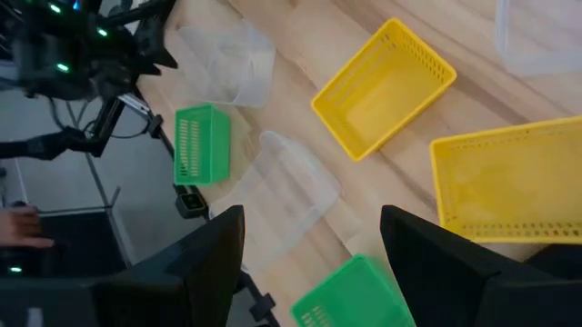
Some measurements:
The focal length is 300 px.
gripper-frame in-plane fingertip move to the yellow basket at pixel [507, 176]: 23.9 cm to the right, 7.2 cm down.
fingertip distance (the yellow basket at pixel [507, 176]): 32.6 cm.
